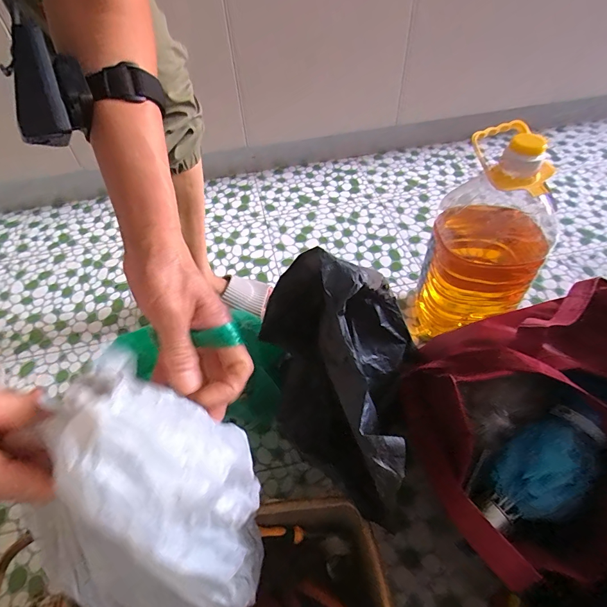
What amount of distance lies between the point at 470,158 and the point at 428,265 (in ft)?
2.28

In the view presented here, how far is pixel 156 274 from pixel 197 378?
7.6cm

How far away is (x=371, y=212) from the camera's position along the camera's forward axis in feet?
3.21

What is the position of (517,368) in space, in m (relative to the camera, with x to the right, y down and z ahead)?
(0.190, 0.058, 0.335)

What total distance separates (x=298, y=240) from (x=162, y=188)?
0.64 meters

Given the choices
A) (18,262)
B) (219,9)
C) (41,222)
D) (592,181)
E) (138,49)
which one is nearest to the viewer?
(138,49)

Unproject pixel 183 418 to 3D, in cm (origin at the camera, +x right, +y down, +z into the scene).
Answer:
(-7.5, 7.3, 23.8)

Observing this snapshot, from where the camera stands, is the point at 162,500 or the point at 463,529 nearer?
the point at 162,500

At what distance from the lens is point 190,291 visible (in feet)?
0.87

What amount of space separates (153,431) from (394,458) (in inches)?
7.92

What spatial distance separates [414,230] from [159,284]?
2.572 feet

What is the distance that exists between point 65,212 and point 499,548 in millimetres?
1176

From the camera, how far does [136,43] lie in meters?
0.29

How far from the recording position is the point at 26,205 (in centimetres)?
108.6

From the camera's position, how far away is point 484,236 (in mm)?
623

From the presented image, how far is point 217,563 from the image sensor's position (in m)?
0.25

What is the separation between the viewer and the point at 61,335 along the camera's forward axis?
2.447ft

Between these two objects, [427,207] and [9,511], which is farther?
[427,207]

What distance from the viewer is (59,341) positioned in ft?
2.42

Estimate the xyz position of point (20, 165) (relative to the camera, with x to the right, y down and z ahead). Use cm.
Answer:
(-79.5, -38.9, 106.3)

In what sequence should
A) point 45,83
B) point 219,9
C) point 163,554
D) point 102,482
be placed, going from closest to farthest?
point 102,482, point 163,554, point 45,83, point 219,9

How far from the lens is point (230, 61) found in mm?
851

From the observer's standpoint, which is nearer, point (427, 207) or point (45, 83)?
point (45, 83)
